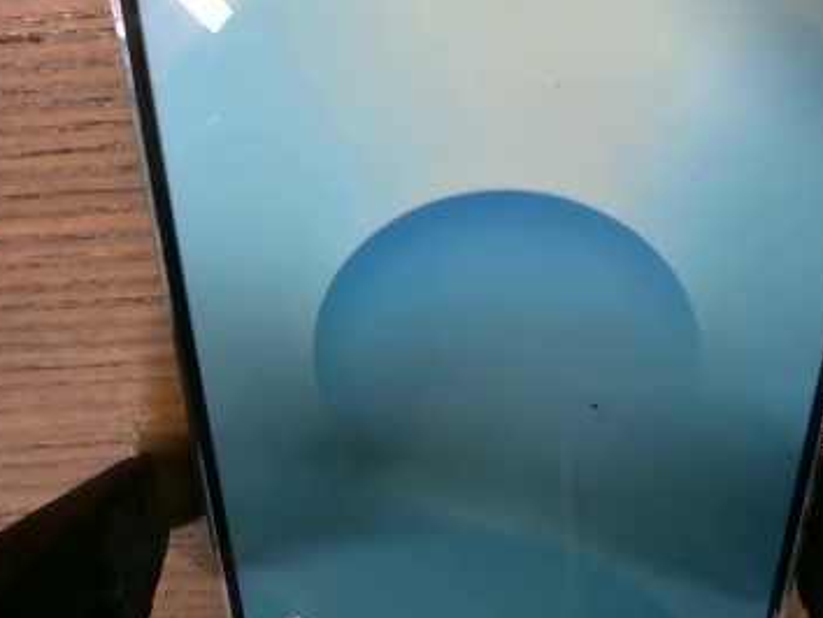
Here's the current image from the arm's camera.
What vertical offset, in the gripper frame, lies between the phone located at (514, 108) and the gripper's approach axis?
2.0 inches up

